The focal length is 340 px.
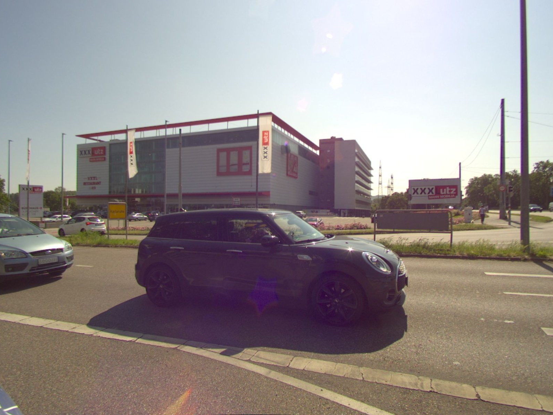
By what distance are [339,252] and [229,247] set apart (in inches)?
59.1

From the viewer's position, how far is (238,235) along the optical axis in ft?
16.7

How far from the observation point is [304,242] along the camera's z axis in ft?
15.3

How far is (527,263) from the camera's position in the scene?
8393mm

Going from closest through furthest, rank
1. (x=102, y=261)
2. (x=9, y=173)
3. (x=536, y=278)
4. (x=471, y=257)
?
(x=536, y=278) → (x=471, y=257) → (x=102, y=261) → (x=9, y=173)

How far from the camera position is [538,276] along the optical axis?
6.93m

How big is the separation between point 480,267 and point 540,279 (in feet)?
4.76

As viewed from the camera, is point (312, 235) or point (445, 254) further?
point (445, 254)

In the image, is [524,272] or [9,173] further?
[9,173]

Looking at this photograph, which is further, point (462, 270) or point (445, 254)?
point (445, 254)

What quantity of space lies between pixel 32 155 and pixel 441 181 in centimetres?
6220

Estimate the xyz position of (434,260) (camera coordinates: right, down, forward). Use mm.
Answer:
(4618, 1509, 10436)

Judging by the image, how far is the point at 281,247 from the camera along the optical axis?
4.50 metres

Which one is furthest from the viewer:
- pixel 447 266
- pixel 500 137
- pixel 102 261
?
pixel 500 137

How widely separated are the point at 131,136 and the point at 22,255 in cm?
3313

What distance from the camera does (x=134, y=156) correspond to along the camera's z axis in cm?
3662

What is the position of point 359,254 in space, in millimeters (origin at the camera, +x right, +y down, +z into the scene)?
(1007, 563, 4293)

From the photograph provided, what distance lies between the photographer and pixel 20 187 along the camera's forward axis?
43011mm

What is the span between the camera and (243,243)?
195 inches

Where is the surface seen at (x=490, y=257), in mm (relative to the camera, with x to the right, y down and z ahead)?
(5304, 1208, 8911)

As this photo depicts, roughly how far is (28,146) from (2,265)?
4513cm

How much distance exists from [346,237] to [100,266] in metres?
7.03

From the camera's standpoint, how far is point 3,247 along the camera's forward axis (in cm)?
649
